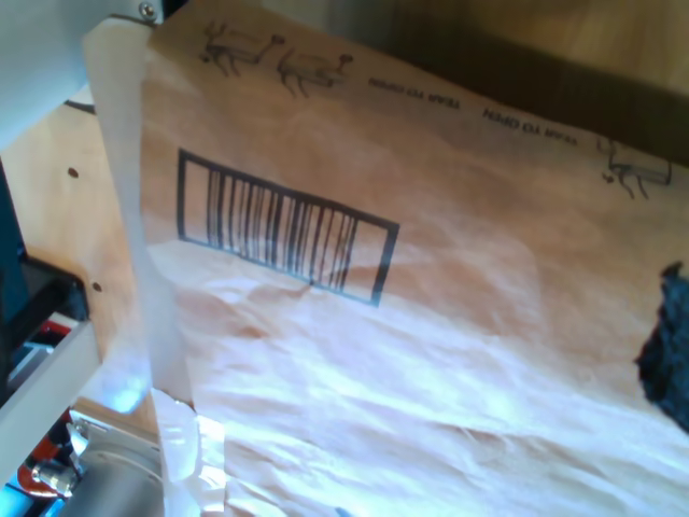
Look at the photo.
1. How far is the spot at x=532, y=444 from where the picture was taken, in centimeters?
approx. 27.9 centimeters
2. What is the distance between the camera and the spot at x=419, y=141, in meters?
approx. 0.187 meters
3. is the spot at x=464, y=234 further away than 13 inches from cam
nope
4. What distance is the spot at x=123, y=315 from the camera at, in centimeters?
approx. 47.8 centimeters
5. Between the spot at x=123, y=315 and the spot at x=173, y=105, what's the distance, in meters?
approx. 0.307 meters
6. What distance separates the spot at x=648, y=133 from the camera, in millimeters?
approx. 255 millimeters
